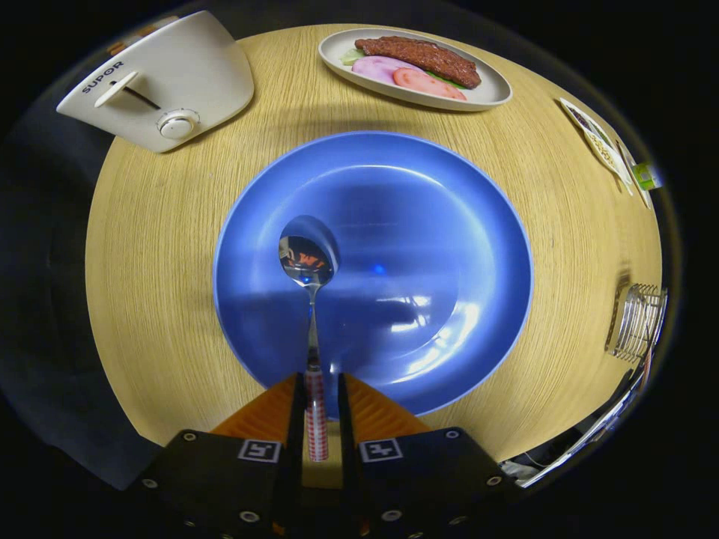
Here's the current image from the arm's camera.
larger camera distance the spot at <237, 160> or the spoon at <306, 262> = the spot at <237, 160>
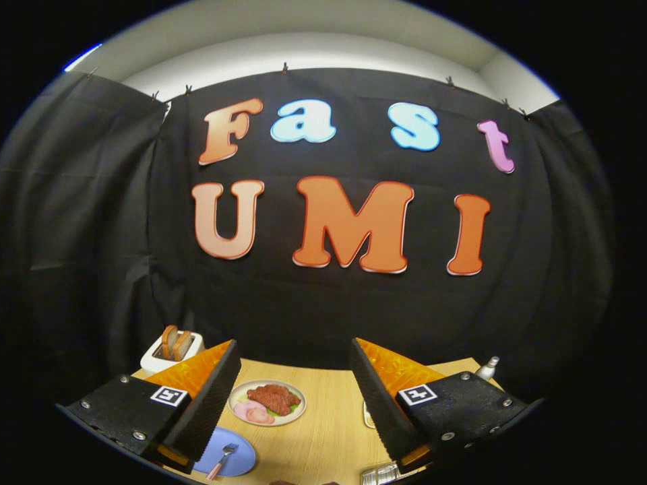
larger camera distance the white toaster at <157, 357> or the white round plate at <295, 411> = the white round plate
